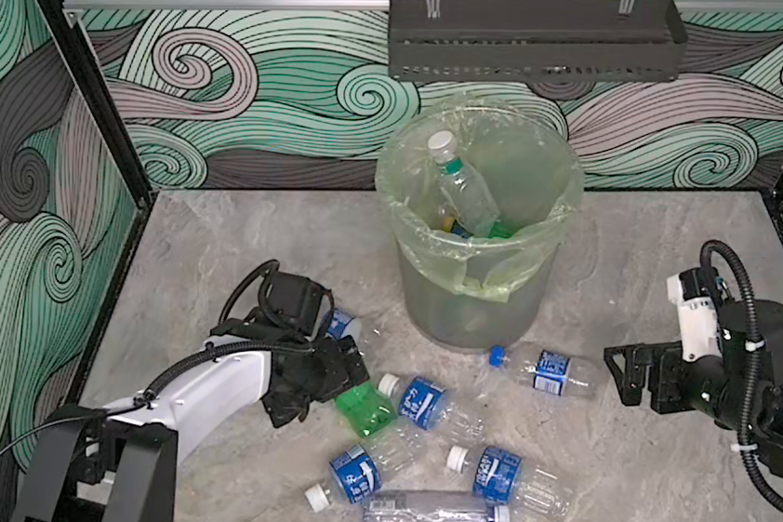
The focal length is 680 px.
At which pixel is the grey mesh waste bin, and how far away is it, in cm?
(448, 313), 96.5 cm
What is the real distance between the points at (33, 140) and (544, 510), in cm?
85.2
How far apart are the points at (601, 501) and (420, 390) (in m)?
0.273
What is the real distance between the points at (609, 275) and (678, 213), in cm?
20.4
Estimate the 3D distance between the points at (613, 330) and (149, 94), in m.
0.845
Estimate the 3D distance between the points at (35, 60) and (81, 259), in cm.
30.8
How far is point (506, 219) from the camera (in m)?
1.045
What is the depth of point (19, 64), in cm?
92.0
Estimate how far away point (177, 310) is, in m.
1.071
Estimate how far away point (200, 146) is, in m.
1.206
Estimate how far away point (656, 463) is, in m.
0.911
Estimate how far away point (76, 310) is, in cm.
106.5
